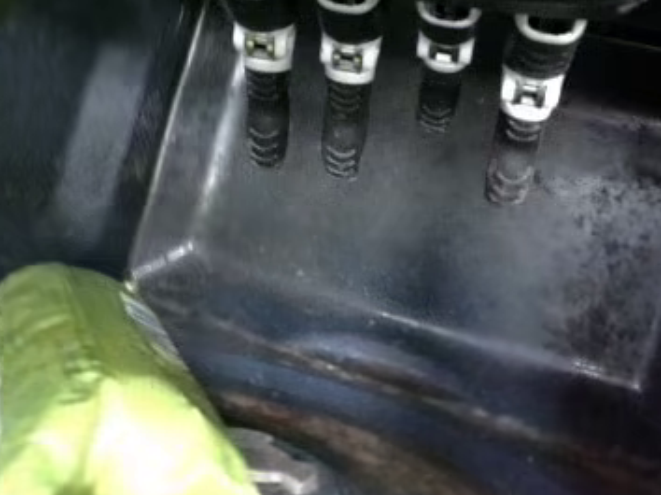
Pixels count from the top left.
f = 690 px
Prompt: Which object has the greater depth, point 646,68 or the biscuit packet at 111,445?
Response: point 646,68

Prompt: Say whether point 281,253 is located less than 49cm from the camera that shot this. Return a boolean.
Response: true

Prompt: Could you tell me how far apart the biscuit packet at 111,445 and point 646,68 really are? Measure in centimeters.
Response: 27.0cm

